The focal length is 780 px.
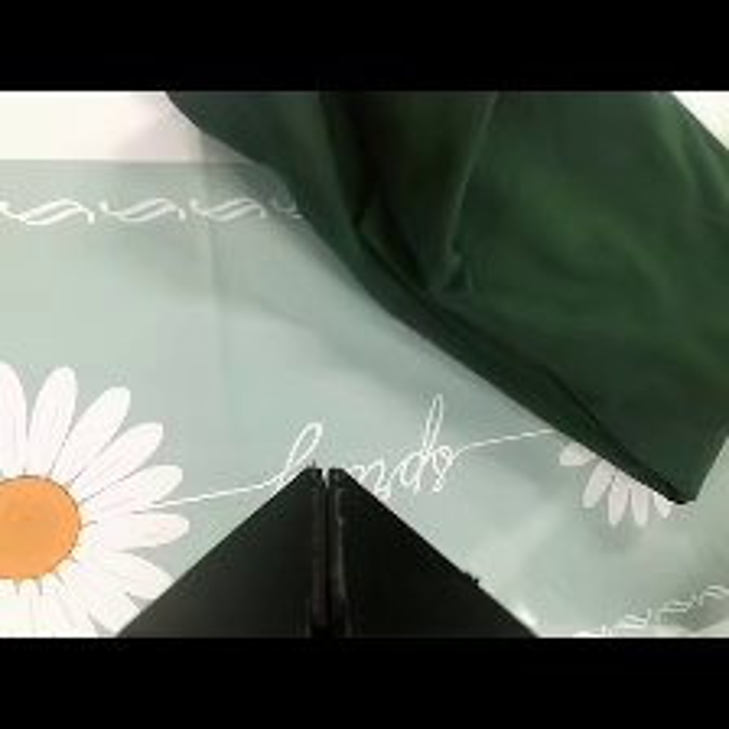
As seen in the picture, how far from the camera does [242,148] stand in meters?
0.32

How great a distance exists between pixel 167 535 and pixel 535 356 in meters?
0.20

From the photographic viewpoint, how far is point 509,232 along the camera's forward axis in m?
0.39

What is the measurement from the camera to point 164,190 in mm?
308

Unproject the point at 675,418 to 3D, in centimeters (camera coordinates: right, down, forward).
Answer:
(18.8, 2.3, 43.9)

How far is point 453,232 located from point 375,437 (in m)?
0.10

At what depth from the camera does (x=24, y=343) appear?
28.6cm

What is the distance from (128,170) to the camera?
302mm

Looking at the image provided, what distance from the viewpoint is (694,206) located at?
1.451 feet

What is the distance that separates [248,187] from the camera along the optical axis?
32.4cm

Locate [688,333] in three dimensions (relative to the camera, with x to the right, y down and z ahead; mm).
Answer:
(196, -25, 439)

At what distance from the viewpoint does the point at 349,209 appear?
0.34 metres

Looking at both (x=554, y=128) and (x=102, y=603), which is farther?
(x=554, y=128)

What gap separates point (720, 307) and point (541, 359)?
140 millimetres

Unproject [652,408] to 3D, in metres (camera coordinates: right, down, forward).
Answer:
(0.172, 0.017, 0.429)

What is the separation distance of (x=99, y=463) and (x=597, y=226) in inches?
10.93

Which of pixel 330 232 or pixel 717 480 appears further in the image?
pixel 717 480

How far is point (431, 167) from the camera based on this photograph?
35.1cm

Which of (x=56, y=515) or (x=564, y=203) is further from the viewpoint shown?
(x=564, y=203)

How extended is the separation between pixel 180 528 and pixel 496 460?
160 mm

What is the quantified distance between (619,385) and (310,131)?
0.703 feet
